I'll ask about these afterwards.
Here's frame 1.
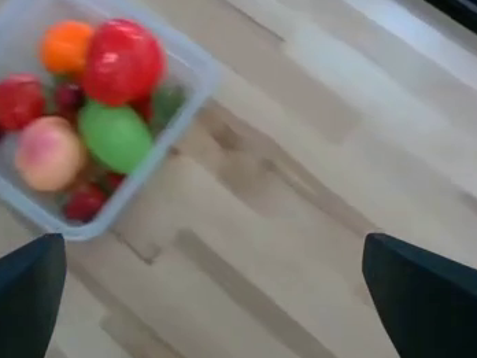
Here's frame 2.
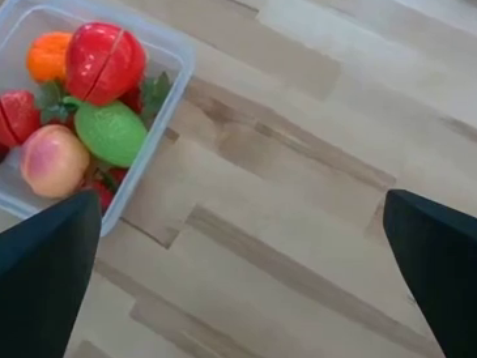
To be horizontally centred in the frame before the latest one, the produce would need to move right.
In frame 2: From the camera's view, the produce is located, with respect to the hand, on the left.
